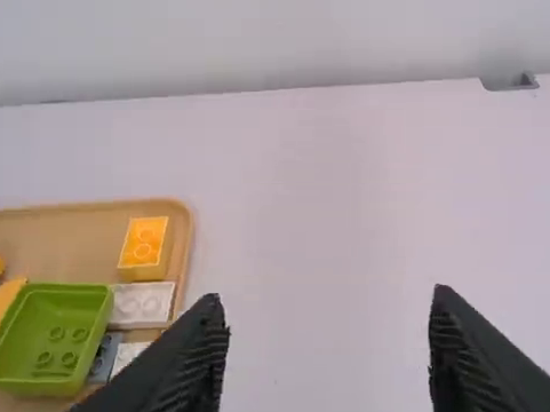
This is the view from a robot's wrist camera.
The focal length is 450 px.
(1) What's the straight-line gap from fingertip to the small yellow plastic block near (145, 250)? In millimeters, please.
Solution: 298
(2) Which way is the green box near (41, 349) from the gripper, left or right?
Solution: left
(3) Suppose you drive the end effector forward by 190mm. Would you still come up short of the green box near (41, 349)? Answer yes or no.
Solution: no
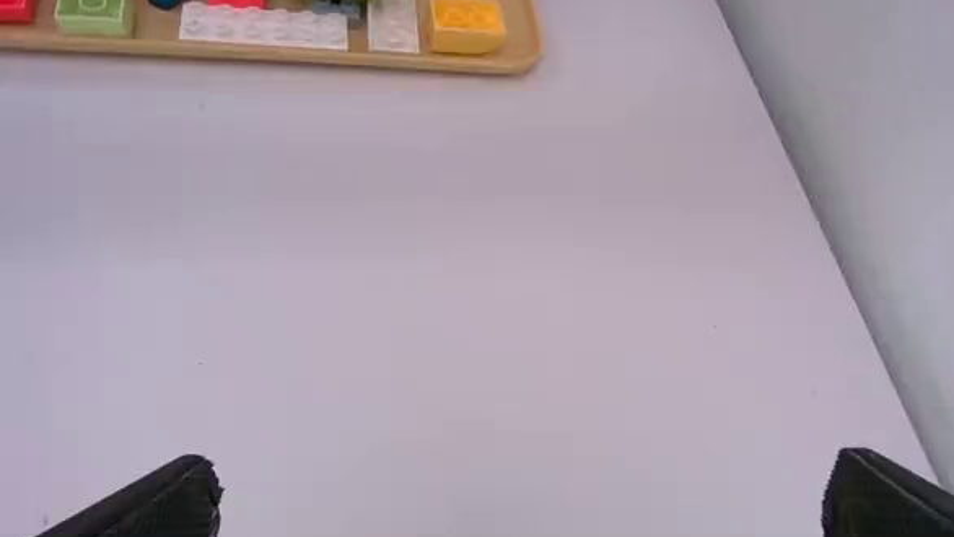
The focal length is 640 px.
(4) What's the straight-line gap from fingertip to the block near (91, 7)? In millimeters, please.
Solution: 397
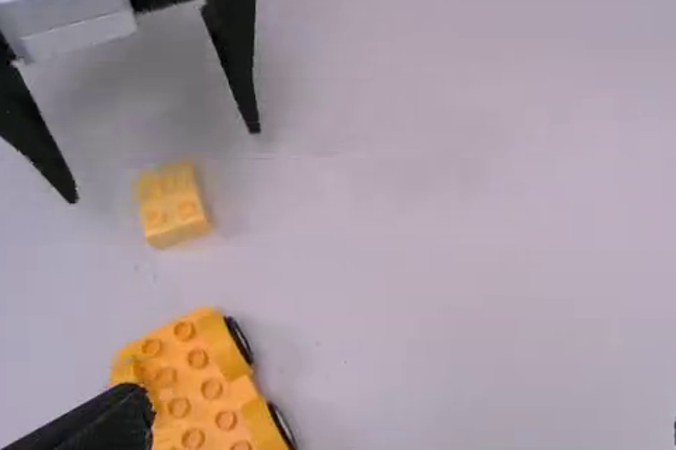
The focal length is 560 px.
(5) What's the straight-line gap from fingertip to the yellow brick near (174, 213)? In millimeters, please.
Solution: 245
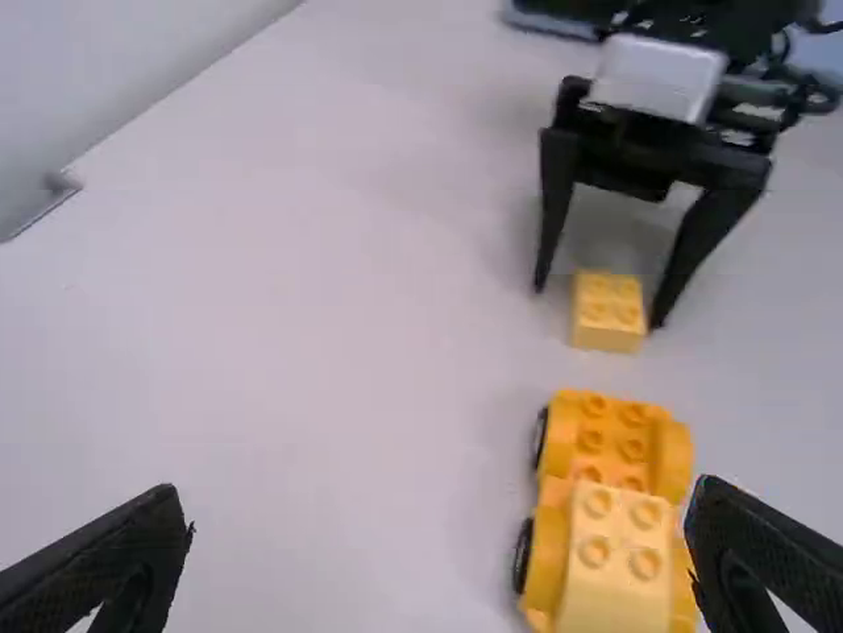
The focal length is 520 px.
(6) What's the straight-line gap from fingertip to the block near (610, 317)? In millimeters, please.
Solution: 183
